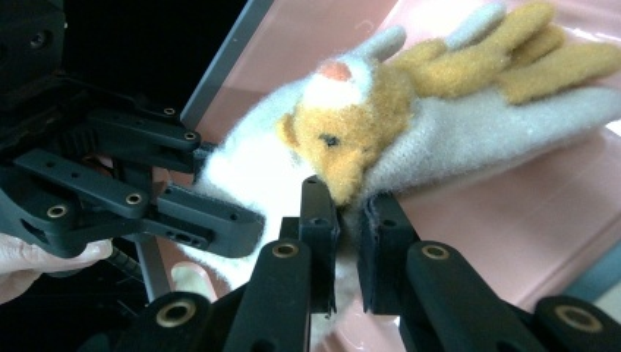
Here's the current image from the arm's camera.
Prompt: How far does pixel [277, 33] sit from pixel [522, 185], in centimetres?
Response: about 15.8 cm

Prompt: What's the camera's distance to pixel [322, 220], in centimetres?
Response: about 8.0 cm

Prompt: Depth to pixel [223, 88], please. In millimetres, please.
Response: about 200 mm

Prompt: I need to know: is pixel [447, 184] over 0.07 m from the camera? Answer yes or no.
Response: yes

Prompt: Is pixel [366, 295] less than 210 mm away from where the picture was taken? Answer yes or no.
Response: yes

